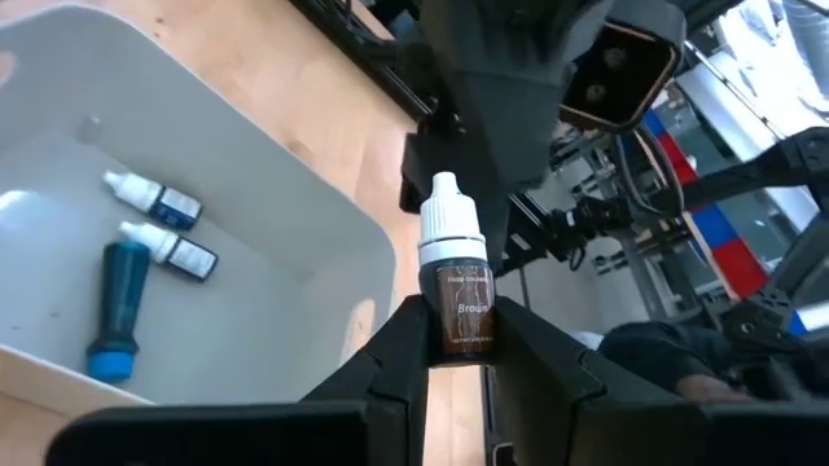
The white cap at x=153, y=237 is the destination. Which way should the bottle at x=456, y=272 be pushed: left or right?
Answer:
Left
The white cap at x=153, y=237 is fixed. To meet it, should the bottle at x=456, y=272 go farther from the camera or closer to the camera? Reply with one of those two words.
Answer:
Farther
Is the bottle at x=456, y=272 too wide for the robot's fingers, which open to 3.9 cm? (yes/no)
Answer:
No
